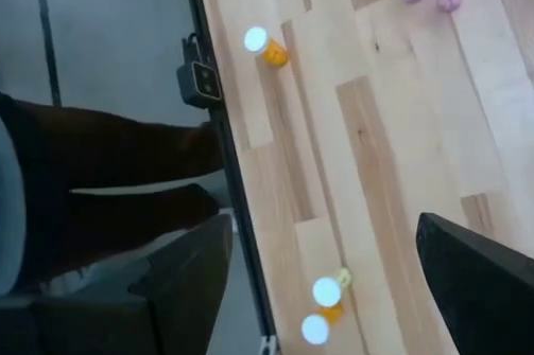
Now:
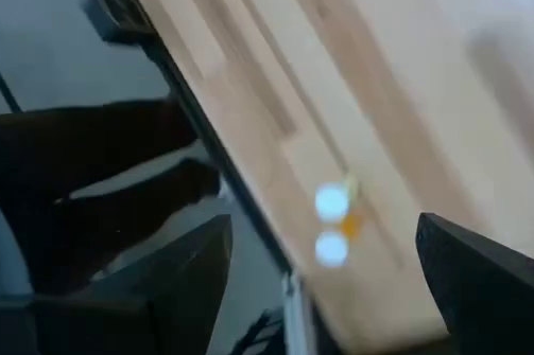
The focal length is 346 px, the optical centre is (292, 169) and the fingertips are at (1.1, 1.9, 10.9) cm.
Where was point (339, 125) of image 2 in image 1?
[348, 224]
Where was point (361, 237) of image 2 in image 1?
[341, 326]
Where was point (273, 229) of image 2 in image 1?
[267, 292]
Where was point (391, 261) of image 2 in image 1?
[361, 352]
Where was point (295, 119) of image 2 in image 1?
[314, 207]
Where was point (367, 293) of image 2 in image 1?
out of view
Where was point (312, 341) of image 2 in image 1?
out of view
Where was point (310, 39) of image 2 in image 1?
[344, 148]
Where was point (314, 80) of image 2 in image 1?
[339, 181]
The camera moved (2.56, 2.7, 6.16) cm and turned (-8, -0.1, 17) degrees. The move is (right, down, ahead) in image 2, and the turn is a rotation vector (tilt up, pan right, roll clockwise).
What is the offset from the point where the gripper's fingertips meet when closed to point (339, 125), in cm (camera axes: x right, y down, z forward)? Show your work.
Match in image 1: (348, 224)
Lens distortion: small
Without the rotation = (348, 224) rotated by (8, 0.1, -17) degrees = (355, 157)
Shift in y = 157 - 125 = 32 px
Pixels from centre = 157 - 169 = -12 px
Depth = (focal length * move down - pixels from centre * move ahead) / shift = (346 * 2.7 - (-12) * 6.16) / 32 = (934.2 - (-73.92)) / 32 = 1008.12 / 32 = 31.5 cm
Right of the camera = (x - centre x) * depth / focal length = (339 - 292) * 31.5 / 346 = 4.3 cm
Down from the camera = (y - centre y) * depth / focal length = (125 - 169) * 31.5 / 346 = -4.0 cm
From the fingertips = (right, down, depth) - fingertips = (4.3, -4.0, 31.5) - (1.1, 1.9, 10.9) = (3.2, -5.9, 20.6) cm
Would the fingertips close on that exact spot? no
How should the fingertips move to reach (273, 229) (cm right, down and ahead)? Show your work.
Match in image 1: (267, 292)
Lens distortion: small
Without the rotation = (267, 292) rotated by (8, 0.1, -17) degrees = (297, 242)
Shift in x = 297 - 273 = 24 px
Pixels from centre = 297 - 292 = 5 px
Depth = (focal length * move right - pixels from centre * move ahead) / shift = (346 * 2.56 - 5 * 6.16) / 24 = (885.76 - 30.8) / 24 = 854.96 / 24 = 35.6 cm
Right of the camera = (x - centre x) * depth / focal length = (273 - 292) * 35.6 / 346 = -2.0 cm
Down from the camera = (y - centre y) * depth / focal length = (229 - 169) * 35.6 / 346 = 6.2 cm
From the fingertips = (right, down, depth) - fingertips = (-2.0, 6.2, 35.6) - (1.1, 1.9, 10.9) = (-3.1, 4.3, 24.7) cm
Would the fingertips close on that exact spot? no
